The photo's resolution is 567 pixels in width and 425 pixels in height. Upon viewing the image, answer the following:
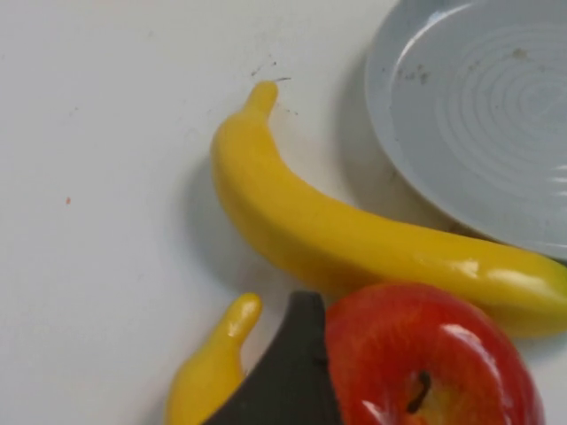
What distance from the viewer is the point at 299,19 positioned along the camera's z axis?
33.3cm

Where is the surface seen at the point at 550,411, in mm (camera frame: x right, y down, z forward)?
(106, 74, 213)

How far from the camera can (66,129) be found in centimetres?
31.6

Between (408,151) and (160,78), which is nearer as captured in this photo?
(408,151)

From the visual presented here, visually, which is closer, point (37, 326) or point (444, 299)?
point (444, 299)

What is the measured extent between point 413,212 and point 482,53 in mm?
107

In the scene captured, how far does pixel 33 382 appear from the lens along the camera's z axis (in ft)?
0.804

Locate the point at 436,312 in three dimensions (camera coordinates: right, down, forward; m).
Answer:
(0.047, 0.027, 0.163)

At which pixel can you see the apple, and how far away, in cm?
(426, 364), 15.5 cm

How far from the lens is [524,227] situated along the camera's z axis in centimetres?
25.0

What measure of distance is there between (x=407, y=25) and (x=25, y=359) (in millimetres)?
265

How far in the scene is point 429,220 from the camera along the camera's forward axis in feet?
0.847

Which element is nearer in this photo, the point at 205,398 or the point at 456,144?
the point at 205,398

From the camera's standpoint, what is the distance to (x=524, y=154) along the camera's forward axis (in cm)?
26.8

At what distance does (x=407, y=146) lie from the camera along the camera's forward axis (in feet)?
0.915

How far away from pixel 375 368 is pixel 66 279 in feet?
0.577

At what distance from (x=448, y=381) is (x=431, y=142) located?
155 millimetres

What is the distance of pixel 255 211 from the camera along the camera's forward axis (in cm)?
23.3
